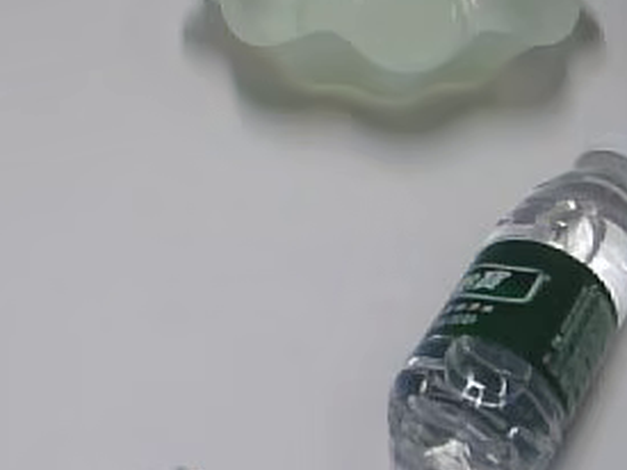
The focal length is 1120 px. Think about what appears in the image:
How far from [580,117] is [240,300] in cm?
20.1

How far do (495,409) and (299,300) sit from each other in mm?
117

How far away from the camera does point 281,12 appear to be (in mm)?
602

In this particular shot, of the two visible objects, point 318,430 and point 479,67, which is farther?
point 479,67

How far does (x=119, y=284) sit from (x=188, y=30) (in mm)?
179

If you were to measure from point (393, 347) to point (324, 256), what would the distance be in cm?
5.6

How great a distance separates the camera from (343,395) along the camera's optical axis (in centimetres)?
43.0

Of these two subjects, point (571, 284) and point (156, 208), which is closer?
point (571, 284)

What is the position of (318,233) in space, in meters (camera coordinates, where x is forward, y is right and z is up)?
(0.490, 0.002, 0.000)

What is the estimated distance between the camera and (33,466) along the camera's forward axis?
0.40 meters

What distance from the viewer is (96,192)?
50.3 centimetres

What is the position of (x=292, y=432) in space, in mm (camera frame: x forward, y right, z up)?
(416, -8, -74)

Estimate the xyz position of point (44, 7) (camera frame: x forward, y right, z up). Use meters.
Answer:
(0.601, -0.144, 0.122)

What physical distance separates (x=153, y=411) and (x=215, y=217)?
0.349ft

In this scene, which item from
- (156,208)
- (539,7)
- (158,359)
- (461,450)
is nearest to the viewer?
(461,450)

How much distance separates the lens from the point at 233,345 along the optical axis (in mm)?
445

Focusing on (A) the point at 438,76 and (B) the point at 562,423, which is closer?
(B) the point at 562,423

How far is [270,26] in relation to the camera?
0.59 meters

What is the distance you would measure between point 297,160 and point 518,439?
0.646ft

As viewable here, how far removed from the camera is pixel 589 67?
1.896 ft

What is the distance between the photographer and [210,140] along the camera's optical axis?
1.741 ft

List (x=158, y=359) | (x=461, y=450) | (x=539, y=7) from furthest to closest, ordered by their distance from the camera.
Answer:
(x=539, y=7), (x=158, y=359), (x=461, y=450)

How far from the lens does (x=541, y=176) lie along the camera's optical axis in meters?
0.52
